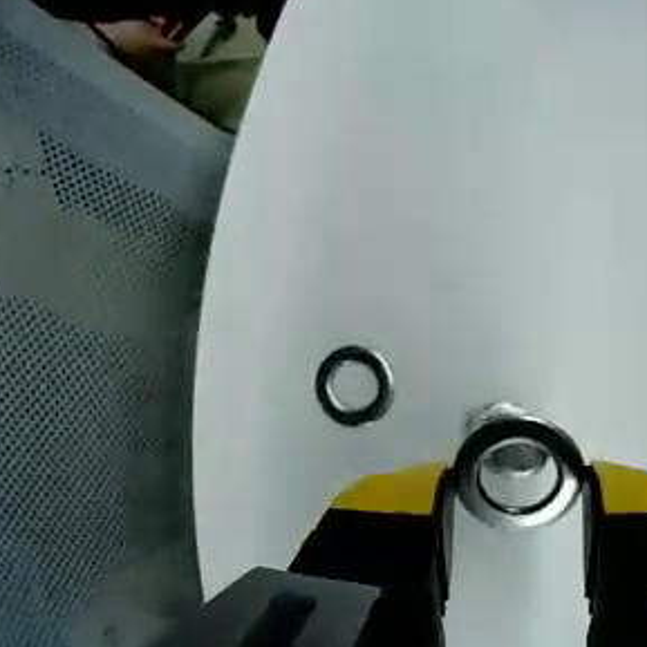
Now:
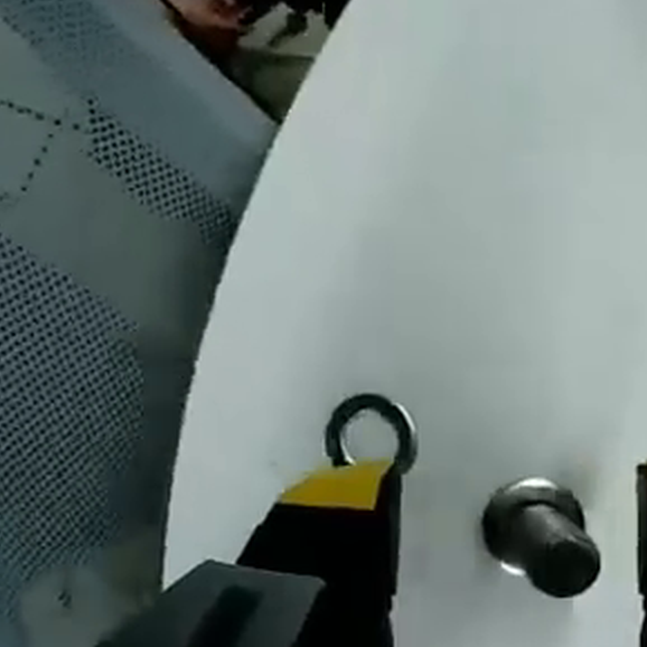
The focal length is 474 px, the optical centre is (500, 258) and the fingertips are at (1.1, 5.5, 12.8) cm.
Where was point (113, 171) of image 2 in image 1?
[79, 205]
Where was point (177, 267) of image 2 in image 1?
[158, 279]
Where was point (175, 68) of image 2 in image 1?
[124, 98]
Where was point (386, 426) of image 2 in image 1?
[366, 372]
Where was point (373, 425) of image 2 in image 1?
[355, 373]
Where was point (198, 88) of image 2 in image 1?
[148, 112]
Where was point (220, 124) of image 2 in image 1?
[174, 140]
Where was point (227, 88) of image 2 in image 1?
[176, 109]
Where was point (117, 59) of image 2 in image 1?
[67, 99]
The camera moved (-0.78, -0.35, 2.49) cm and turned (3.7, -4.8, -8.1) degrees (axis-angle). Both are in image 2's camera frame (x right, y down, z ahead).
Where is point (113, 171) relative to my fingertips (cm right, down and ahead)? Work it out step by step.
Same point in image 1: (79, 205)
Lens distortion: too large to triangulate
Depth ≈ 15.1 cm
Right of the camera ≈ -16.7 cm
Down from the camera ≈ -3.8 cm
From the fingertips = (right, down, depth) - fingertips = (-16.7, -3.8, 15.1) - (1.1, 5.5, 12.8) = (-17.8, -9.3, 2.3) cm
Between the fingers? no
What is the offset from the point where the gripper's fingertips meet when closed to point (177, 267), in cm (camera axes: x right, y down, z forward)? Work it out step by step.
Same point in image 1: (158, 279)
Lens distortion: too large to triangulate
Depth ≈ 19.0 cm
Right of the camera ≈ -15.6 cm
Down from the camera ≈ 0.4 cm
From the fingertips = (right, down, depth) - fingertips = (-15.6, 0.4, 19.0) - (1.1, 5.5, 12.8) = (-16.7, -5.1, 6.2) cm
Between the fingers? no
